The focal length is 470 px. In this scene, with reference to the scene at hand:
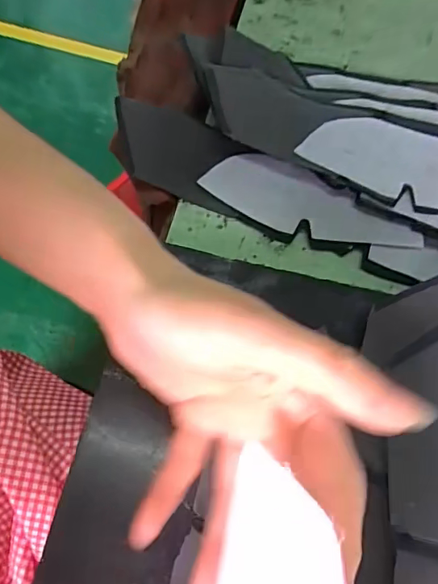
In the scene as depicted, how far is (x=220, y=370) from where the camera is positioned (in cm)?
16.6

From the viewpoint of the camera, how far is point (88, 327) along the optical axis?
1.09 metres

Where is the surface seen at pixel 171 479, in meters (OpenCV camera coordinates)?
(-0.021, 0.085, 0.199)

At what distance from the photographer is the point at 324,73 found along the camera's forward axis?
42.7 centimetres

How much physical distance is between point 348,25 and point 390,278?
264 millimetres

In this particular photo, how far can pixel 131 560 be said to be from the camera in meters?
0.24

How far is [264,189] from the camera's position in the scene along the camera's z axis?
370 mm

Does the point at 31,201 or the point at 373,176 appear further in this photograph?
the point at 373,176

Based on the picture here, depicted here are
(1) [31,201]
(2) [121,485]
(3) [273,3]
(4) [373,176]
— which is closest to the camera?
(1) [31,201]

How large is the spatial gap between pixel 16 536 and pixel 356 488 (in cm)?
27.6

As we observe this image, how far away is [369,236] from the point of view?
1.180ft

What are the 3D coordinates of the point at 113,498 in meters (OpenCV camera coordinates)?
(-0.061, 0.119, 0.252)

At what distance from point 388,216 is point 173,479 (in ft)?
0.85

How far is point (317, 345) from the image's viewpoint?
0.15 m

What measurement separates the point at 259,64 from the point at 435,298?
24.6 cm

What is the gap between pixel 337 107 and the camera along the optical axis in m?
0.40

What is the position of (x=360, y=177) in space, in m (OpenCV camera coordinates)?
(0.103, -0.079, 0.362)

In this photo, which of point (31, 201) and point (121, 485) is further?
point (121, 485)

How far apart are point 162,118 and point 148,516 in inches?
12.44

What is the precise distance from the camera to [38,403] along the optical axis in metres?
0.37

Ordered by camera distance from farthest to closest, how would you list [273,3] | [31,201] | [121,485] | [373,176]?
[273,3]
[373,176]
[121,485]
[31,201]

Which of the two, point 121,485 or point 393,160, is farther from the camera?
point 393,160

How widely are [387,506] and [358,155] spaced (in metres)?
0.25
